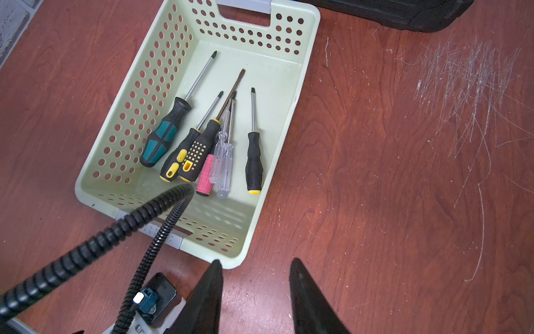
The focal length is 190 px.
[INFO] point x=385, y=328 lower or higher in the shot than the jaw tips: lower
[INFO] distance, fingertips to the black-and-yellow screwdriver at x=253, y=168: 17 centimeters
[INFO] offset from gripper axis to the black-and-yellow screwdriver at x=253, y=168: left: 1 centimeter / down: 3 centimeters
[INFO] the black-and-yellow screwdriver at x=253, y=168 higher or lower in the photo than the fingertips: higher
